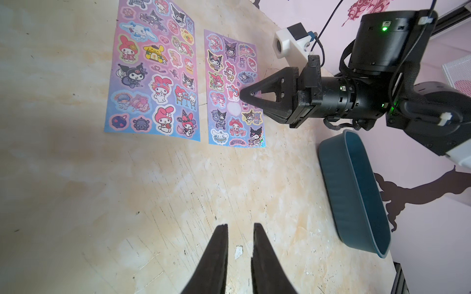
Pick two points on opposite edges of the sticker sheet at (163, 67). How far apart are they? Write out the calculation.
Physical size: about 8.6 cm
Edge pixels: (112, 63), (196, 71)
Size in the image = sqrt((196 - 112)^2 + (71 - 63)^2) = 84 px
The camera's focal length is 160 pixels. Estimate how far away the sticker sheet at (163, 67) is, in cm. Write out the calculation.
Distance from the camera = focal length * physical size / size in the image = 160 * 8.6 / 84 = 16.4 cm
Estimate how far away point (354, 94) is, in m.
0.217
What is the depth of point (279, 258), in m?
0.224
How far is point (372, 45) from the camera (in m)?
0.196
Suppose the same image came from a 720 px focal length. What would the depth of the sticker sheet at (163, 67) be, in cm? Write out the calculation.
Distance from the camera = focal length * physical size / size in the image = 720 * 8.6 / 84 = 73.7 cm
